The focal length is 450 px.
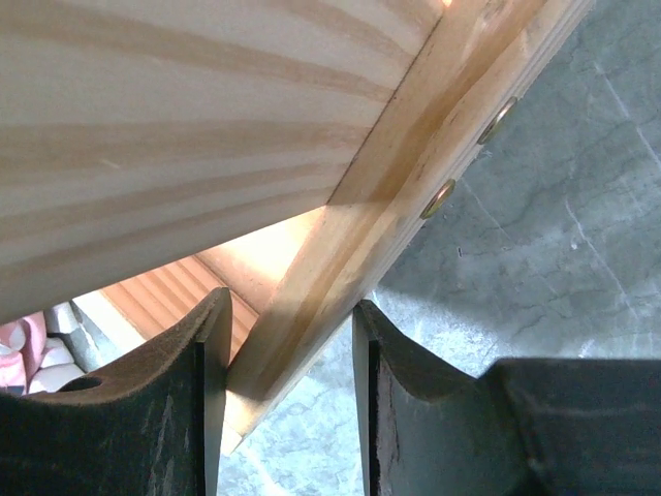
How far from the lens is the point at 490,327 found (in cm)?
14.7

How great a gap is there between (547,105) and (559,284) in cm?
5.1

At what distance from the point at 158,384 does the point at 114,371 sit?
0.014 metres

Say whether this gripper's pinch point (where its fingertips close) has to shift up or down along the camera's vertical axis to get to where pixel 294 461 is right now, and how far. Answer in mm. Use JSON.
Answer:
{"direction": "down", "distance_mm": 83}

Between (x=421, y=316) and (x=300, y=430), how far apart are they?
0.088 meters

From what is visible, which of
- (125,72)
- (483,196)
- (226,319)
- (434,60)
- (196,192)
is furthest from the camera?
(483,196)

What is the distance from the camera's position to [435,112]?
9.1 cm

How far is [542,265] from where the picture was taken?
0.133m

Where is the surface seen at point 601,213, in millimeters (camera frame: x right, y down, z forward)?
(73, -9, 122)

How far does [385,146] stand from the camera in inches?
3.79

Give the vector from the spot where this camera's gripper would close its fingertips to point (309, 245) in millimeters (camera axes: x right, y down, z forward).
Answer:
(5, -19, -39)

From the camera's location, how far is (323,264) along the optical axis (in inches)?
4.29

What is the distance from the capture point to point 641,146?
0.373 feet

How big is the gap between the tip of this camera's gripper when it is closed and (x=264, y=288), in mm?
27

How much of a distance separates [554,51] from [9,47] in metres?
0.102

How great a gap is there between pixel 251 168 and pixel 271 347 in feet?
0.203

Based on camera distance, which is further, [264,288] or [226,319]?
[264,288]

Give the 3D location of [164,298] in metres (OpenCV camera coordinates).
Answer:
(-0.063, 0.019, 0.168)

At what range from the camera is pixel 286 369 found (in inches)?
4.89

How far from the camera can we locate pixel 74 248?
0.190 ft

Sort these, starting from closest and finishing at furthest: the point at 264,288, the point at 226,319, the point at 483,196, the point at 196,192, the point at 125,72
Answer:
the point at 125,72 < the point at 196,192 < the point at 226,319 < the point at 483,196 < the point at 264,288

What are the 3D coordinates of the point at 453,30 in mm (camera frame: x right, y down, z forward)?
(24, -42, 87)

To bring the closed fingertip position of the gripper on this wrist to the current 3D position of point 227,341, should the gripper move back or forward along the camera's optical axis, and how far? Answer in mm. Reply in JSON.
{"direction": "back", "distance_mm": 41}

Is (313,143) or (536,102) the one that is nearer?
(313,143)

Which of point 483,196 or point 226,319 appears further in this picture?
point 483,196

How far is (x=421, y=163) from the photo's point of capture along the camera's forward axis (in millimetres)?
95

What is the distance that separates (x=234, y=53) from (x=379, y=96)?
4.1 centimetres
